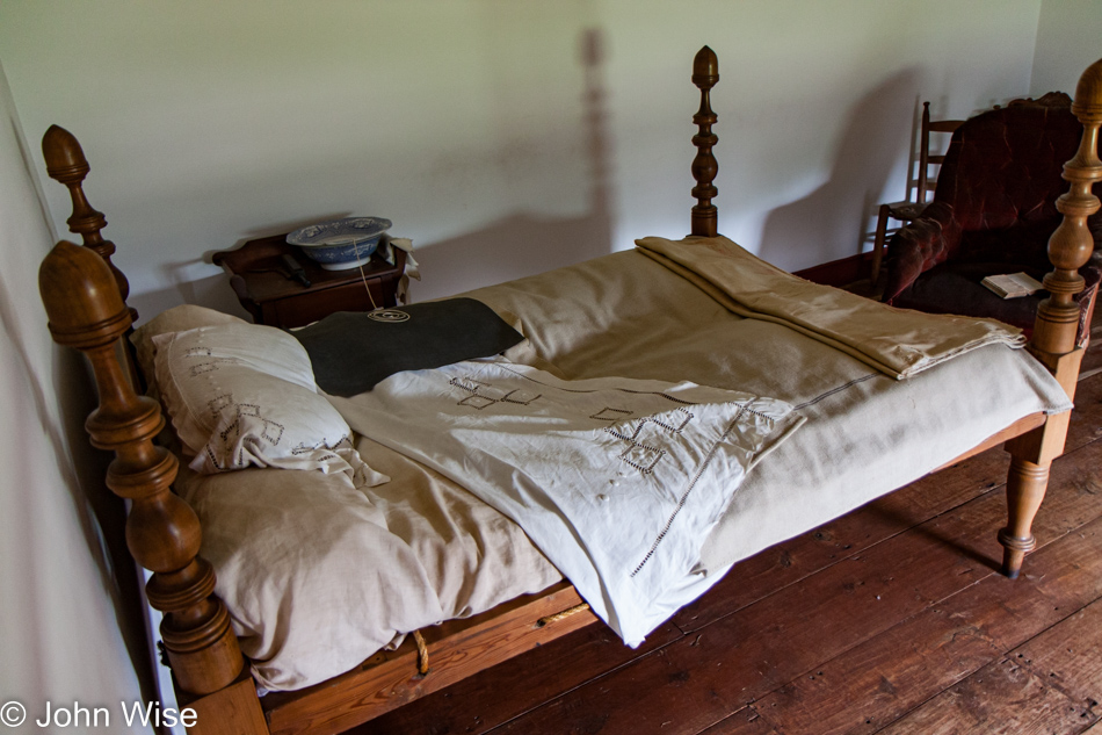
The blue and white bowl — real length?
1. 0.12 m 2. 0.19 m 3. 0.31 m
3
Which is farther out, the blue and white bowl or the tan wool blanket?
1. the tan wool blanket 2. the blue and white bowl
2
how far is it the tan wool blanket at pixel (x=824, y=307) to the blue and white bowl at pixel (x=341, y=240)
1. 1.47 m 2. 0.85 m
1
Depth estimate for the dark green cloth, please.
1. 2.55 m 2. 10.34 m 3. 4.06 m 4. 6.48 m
1
